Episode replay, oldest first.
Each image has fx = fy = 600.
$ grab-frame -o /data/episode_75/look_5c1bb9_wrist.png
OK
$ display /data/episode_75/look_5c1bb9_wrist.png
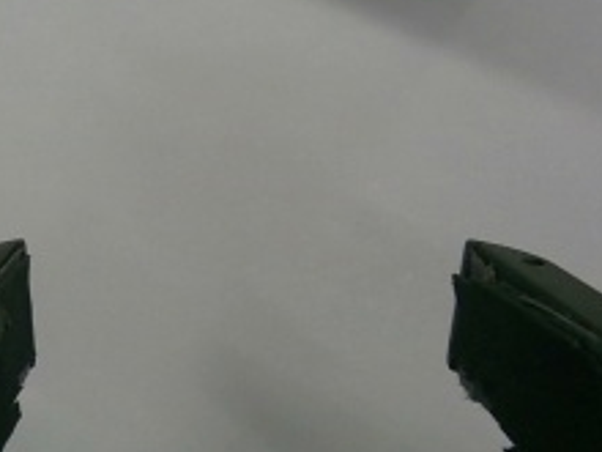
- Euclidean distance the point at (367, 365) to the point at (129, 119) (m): 0.102
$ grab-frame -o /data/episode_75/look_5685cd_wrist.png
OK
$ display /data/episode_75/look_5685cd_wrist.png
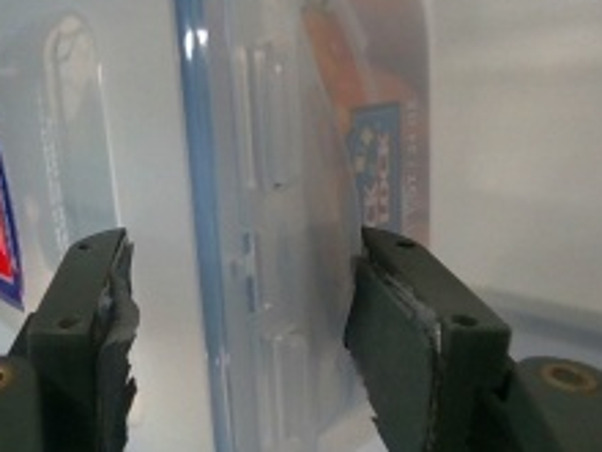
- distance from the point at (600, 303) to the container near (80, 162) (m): 0.124
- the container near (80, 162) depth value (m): 0.130
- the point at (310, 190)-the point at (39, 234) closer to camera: point at (310, 190)
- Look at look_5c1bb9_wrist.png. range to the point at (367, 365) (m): 0.161
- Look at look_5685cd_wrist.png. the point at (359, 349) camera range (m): 0.103
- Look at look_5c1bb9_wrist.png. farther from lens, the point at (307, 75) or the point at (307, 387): point at (307, 75)
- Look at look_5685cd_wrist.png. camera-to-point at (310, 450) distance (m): 0.111
